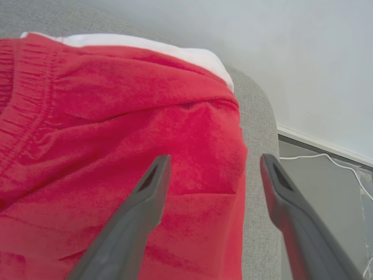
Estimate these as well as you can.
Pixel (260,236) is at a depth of 18.6 centimeters.
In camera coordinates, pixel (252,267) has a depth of 17.3 centimeters.
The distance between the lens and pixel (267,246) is 18.4 centimeters.
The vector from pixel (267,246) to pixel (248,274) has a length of 2.8 centimeters.
